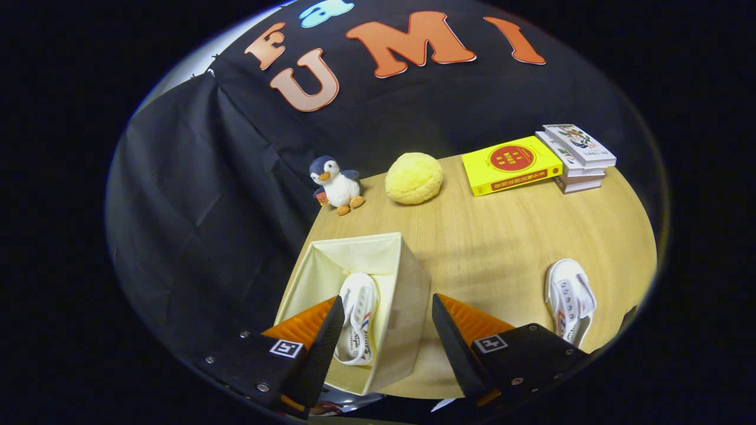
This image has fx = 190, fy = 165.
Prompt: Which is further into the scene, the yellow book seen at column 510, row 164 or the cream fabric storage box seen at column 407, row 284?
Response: The yellow book is more distant.

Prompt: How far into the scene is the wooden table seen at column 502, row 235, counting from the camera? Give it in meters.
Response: That's 0.339 m.

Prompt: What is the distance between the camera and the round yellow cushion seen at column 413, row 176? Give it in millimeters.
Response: It's 445 mm away.

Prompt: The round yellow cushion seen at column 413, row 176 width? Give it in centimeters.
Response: Approximately 14.7 cm.

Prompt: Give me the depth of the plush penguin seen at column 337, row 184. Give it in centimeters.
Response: That's 56.9 cm.

